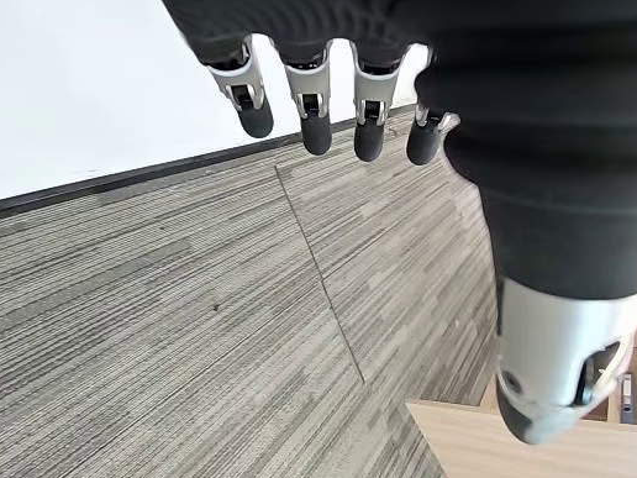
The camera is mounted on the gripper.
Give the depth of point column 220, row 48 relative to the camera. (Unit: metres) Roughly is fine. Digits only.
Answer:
0.11
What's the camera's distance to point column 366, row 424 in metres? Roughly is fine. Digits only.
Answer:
0.98
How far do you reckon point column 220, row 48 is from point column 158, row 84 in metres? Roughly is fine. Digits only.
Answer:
0.55
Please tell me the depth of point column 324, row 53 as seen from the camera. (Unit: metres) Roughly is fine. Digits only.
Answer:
0.13
